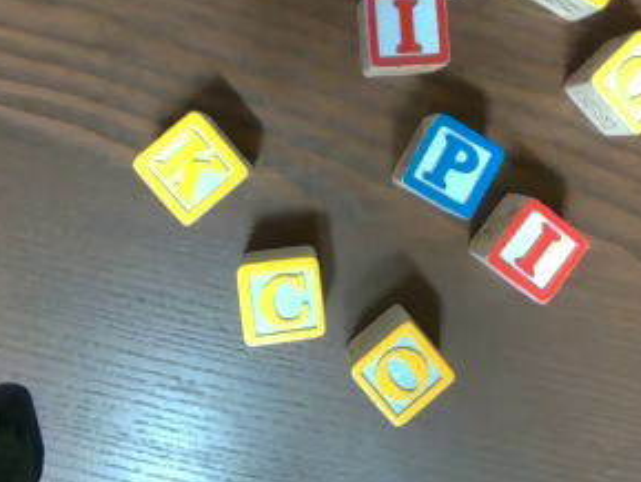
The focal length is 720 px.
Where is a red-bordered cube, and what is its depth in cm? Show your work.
Position in the image: (528, 247)
Opposite edges: (505, 279), (553, 213)
Span in the image = √((553 - 505)² + (279 - 213)²) = 82 px
Physical span ≈ 3.1 cm
Distance from the camera = focal length · physical span / span in the image = 720 · 3.1 / 82 = 27.2 cm
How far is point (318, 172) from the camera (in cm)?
29.1
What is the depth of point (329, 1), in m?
0.289
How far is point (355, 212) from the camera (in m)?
0.293
